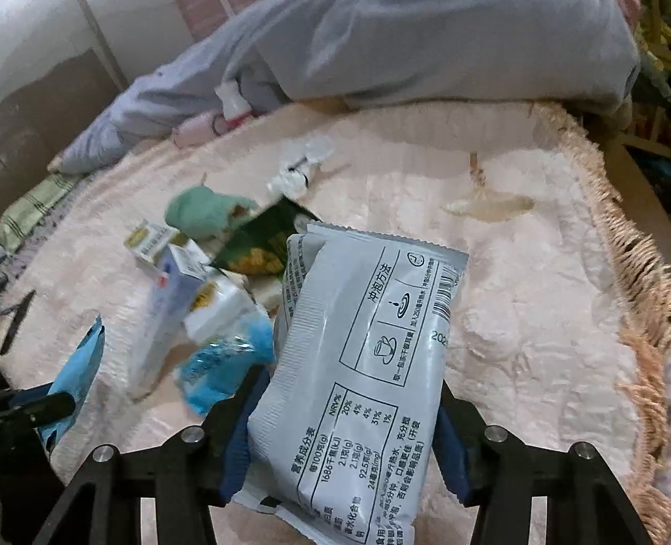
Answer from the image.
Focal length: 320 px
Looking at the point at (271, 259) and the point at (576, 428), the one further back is the point at (271, 259).
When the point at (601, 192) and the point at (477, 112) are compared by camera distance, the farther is the point at (477, 112).
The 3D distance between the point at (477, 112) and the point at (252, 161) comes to 305mm.
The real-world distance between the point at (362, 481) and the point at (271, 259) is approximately 167mm.
